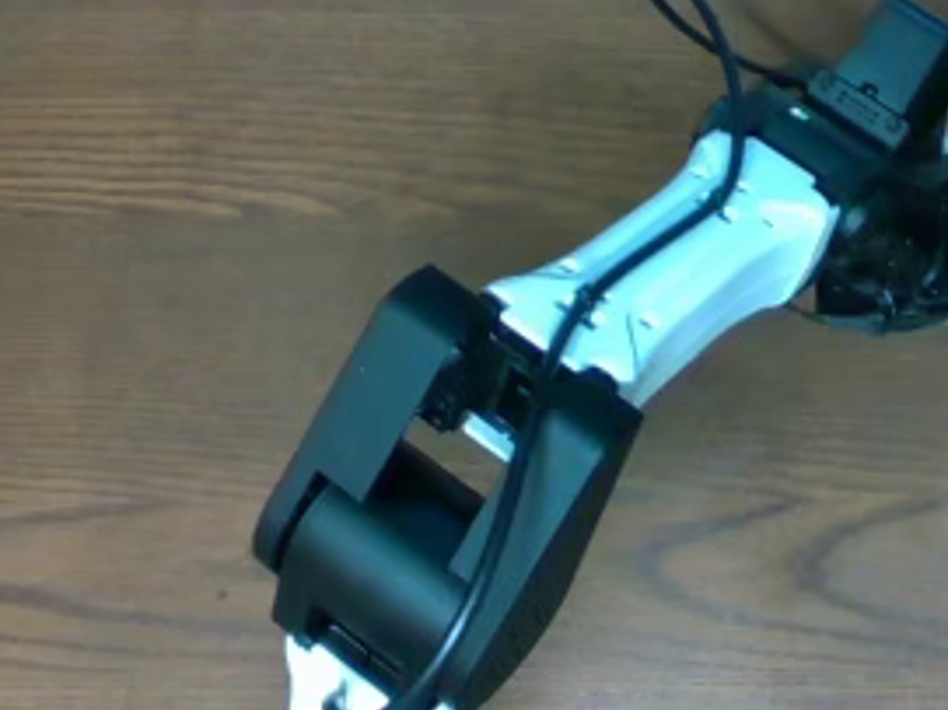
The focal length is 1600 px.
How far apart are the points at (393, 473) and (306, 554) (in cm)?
3.8
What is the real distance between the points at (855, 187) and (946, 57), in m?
0.12
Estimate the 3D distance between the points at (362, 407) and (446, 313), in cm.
4.1
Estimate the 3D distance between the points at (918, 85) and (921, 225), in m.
0.09
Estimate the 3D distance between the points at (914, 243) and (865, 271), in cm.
2.8
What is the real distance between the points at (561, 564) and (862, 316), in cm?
34.5
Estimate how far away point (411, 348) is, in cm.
50.7
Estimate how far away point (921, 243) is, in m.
0.79
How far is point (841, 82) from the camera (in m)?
0.72
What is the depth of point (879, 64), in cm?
71.9
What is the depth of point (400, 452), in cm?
54.8
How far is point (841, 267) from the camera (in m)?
0.78
